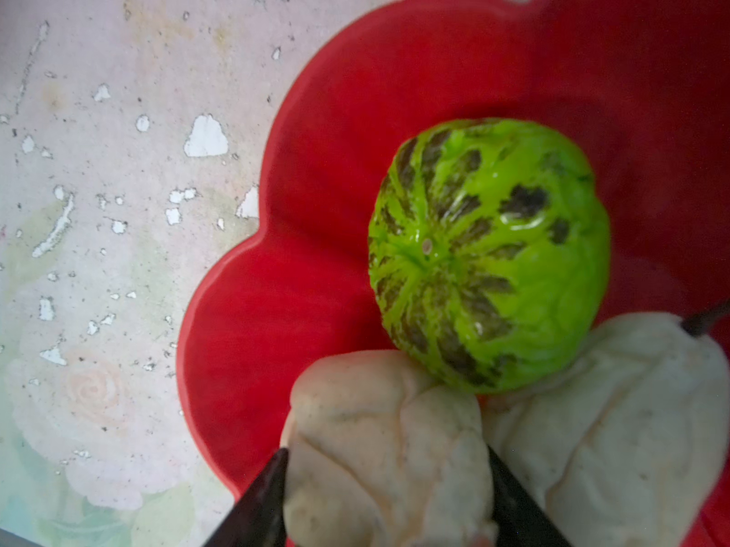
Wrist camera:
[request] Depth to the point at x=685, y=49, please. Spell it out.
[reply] eight centimetres
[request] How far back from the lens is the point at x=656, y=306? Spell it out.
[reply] twelve centimetres
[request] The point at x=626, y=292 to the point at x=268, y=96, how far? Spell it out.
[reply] seventeen centimetres
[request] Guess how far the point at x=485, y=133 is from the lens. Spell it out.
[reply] seven centimetres
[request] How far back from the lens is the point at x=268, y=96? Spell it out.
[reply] fourteen centimetres
